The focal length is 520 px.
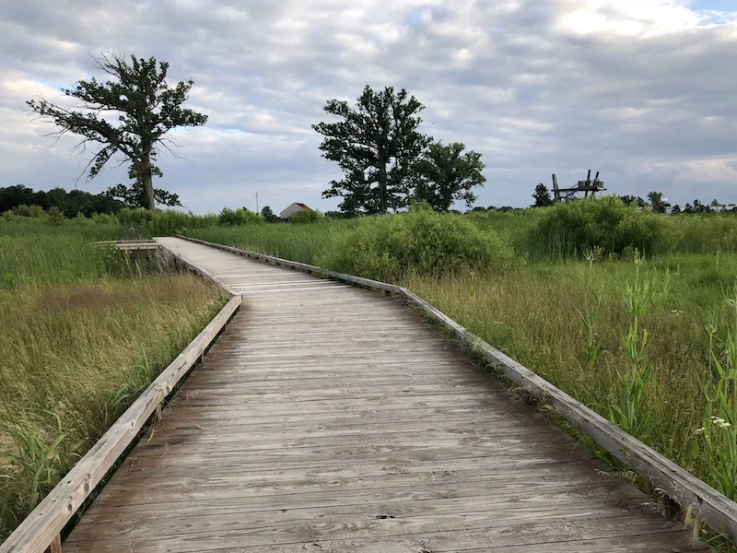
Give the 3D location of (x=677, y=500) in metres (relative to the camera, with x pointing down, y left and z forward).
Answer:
(1.03, -1.42, 2.40)

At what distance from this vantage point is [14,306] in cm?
922

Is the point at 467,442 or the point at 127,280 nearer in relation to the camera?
the point at 467,442

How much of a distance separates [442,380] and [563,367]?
3.47ft

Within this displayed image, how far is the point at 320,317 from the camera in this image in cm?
777

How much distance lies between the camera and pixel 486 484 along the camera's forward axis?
2.87 meters

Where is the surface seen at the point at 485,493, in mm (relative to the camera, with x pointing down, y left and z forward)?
(1148, -621, 2768)

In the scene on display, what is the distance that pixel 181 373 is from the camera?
4.60 metres

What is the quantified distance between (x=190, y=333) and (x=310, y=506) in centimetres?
432

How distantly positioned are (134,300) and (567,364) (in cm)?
786

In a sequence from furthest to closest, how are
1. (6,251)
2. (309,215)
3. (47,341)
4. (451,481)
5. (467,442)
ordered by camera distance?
1. (309,215)
2. (6,251)
3. (47,341)
4. (467,442)
5. (451,481)

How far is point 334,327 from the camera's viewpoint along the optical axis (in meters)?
7.07

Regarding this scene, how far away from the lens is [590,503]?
2.66 metres

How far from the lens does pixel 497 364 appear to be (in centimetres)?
475

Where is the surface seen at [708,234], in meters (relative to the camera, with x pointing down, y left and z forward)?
(-1.28, -10.38, 15.96)

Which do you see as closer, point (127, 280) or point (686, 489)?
point (686, 489)

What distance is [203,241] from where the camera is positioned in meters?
28.5

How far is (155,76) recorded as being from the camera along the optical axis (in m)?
39.6

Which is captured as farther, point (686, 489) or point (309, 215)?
point (309, 215)

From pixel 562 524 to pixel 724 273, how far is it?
9231 mm

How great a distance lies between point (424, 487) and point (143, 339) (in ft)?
14.9

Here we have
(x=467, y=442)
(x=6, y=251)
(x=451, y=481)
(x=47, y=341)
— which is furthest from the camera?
(x=6, y=251)

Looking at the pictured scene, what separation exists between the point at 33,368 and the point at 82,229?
2837cm
